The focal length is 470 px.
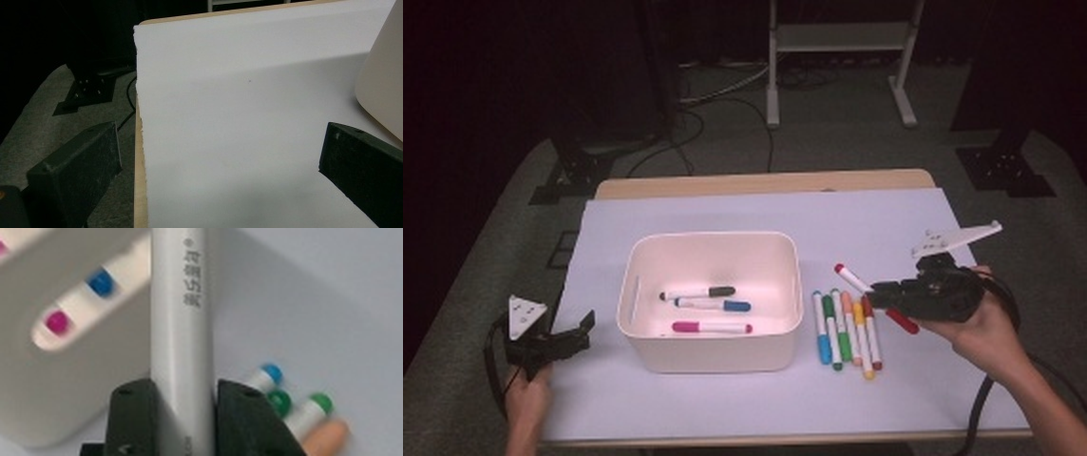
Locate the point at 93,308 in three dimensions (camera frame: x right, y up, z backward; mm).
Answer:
(-76, 23, -324)

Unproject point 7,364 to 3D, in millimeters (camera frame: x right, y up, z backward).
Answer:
(-83, -9, -191)

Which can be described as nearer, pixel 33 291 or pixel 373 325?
pixel 33 291

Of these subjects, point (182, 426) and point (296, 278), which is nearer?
point (182, 426)

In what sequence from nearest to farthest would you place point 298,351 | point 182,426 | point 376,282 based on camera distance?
point 182,426 → point 298,351 → point 376,282

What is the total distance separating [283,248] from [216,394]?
0.262 meters

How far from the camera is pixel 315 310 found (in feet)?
1.054

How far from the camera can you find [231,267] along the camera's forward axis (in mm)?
347

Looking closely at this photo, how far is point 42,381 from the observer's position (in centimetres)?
21.5

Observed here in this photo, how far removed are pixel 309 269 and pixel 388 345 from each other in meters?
0.076

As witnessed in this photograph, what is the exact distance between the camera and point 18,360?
193 mm

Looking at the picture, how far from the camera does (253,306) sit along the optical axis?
0.326 meters

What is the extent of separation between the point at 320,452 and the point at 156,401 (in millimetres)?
170

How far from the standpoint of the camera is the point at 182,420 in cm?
9.6

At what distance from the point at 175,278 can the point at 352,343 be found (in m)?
0.214

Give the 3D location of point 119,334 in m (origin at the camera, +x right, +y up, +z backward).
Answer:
(-0.042, 0.004, -0.236)

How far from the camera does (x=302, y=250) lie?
1.159 feet

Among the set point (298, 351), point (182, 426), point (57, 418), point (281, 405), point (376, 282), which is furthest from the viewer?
point (376, 282)

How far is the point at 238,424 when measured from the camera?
8.5 centimetres

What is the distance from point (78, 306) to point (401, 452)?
221 mm

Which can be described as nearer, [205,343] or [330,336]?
[205,343]

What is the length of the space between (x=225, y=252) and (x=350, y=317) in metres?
0.100

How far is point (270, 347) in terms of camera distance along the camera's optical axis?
1.005 ft
